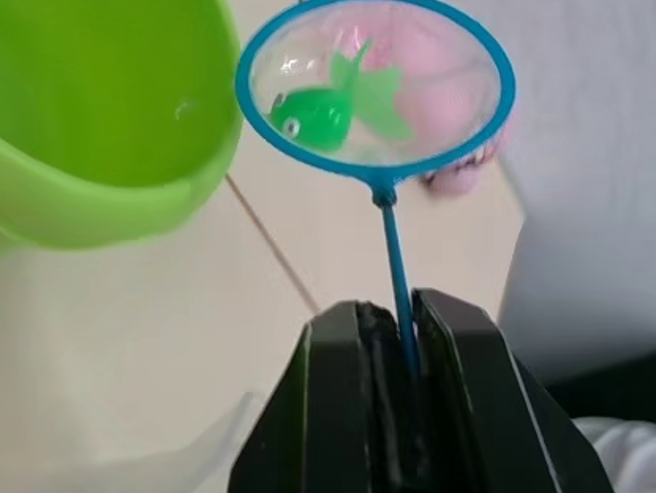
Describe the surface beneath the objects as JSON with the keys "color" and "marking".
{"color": "pale cream", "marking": "a thin brown line"}
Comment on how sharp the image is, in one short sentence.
The image is rather soft and slightly blurry overall.
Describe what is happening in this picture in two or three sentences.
A black gripper is holding a small blue-rimmed net with a green toy fish in it. A bright green container is at the upper left, and something pink is partly visible behind the net. Below them is a pale surface with a dark line running across it.
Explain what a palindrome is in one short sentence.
A palindrome is a word or phrase that reads the same forwards and backwards, such as "level".
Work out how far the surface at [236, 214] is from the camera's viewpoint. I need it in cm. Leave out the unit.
34.8
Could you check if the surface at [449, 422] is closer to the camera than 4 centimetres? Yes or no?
no
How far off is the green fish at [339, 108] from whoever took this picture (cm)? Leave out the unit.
17.5
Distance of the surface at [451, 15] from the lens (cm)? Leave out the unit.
19.3
